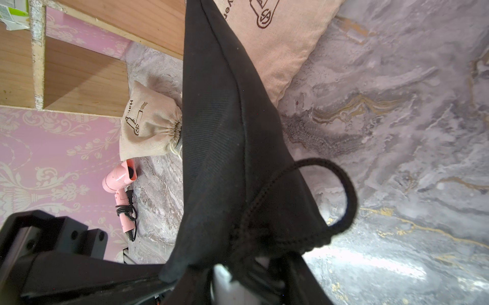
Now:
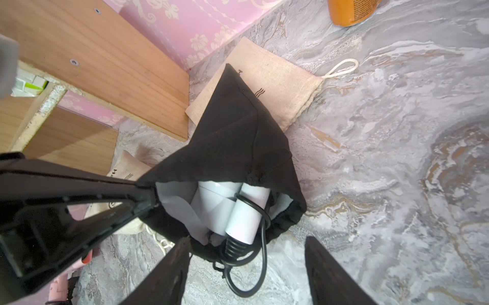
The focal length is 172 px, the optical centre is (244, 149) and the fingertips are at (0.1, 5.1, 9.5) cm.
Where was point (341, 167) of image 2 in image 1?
[365, 62]
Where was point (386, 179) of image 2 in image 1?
[422, 68]
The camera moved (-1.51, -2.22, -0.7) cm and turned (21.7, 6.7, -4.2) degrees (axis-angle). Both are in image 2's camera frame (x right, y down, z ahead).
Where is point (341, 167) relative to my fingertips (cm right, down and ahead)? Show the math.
Match in image 1: (365, 62)
Lens distortion: small, but non-square pixels can throw off triangulation
Estimated depth ≈ 20.8 cm
Right of the camera ≈ 11.8 cm
Down from the camera ≈ 2.0 cm
From the fingertips = (right, down, depth) − fingertips = (11.8, 2.0, 20.8) − (0.1, 5.1, 9.5) = (11.7, -3.1, 11.3) cm
Between the fingers? no
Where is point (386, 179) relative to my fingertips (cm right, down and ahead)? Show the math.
Match in image 1: (422, 68)
Lens distortion: small, but non-square pixels can throw off triangulation
Estimated depth ≈ 18.2 cm
Right of the camera ≈ 15.1 cm
Down from the camera ≈ 2.9 cm
From the fingertips = (right, down, depth) − fingertips = (15.1, 2.9, 18.2) − (0.1, 5.1, 9.5) = (15.0, -2.2, 8.7) cm
Between the fingers? no
